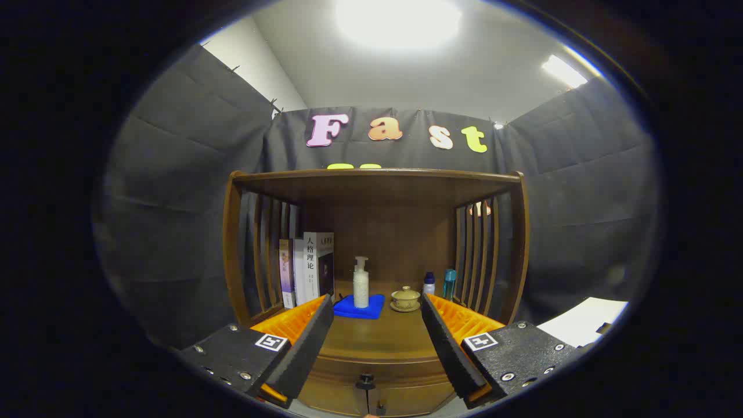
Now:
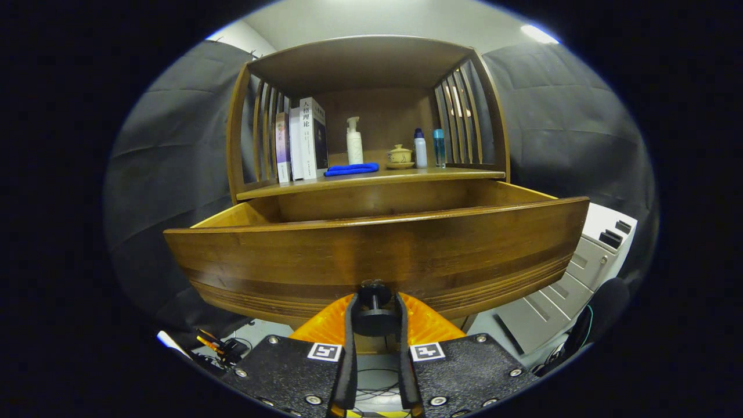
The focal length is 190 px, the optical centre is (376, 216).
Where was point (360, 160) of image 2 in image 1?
[365, 302]
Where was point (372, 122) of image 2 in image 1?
[384, 251]
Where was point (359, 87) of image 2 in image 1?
[374, 205]
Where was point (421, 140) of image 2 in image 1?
[431, 287]
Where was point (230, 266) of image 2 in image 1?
out of view
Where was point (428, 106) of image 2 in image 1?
[446, 232]
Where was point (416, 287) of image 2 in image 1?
out of view
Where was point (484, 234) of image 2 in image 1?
out of view
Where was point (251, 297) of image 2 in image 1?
out of view
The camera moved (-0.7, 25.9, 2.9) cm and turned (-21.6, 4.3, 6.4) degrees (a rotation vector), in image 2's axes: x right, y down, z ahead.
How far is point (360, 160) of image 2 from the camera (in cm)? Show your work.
Match in image 1: (365, 302)
Lens distortion: too large to triangulate
Depth by eye ≈ 51.3 cm
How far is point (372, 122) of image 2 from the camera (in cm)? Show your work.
Match in image 1: (384, 251)
Lens distortion: too large to triangulate
Depth by eye ≈ 56.7 cm
